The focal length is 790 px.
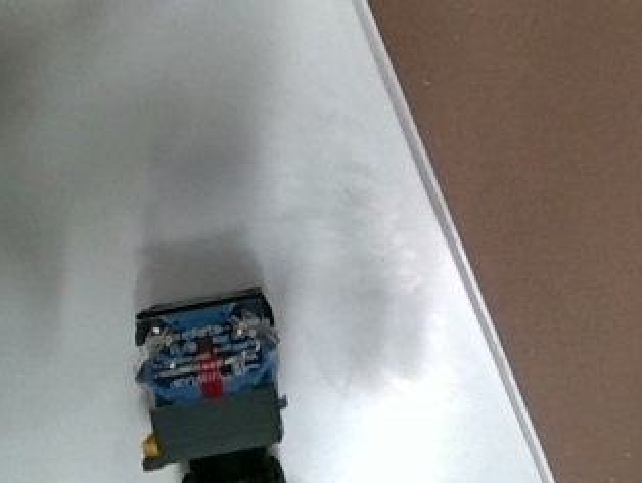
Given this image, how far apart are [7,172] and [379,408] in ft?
0.430

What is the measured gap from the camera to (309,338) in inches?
9.37

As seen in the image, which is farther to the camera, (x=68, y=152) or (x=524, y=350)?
(x=524, y=350)

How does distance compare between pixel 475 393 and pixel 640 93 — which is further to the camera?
pixel 640 93

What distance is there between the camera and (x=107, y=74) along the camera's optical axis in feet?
0.762

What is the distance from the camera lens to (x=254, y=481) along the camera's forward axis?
215 mm

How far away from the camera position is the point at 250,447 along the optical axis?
215 millimetres

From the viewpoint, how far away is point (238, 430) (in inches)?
8.46

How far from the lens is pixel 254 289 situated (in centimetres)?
23.6

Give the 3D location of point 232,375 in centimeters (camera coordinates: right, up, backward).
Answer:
(-2.4, -3.6, -21.6)

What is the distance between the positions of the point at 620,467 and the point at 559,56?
0.163 meters

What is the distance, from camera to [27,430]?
0.780 feet

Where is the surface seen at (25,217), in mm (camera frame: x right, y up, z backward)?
(-88, 7, -234)

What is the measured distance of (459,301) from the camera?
0.241 m

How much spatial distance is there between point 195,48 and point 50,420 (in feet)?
0.392

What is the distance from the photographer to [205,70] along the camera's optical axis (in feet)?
0.764

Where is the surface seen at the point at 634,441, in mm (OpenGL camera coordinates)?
(124, -79, -312)

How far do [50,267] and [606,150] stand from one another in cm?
20.6

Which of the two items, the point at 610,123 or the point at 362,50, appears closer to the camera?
the point at 362,50

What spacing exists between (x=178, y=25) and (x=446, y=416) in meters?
0.140

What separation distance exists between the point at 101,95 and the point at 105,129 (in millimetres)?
10
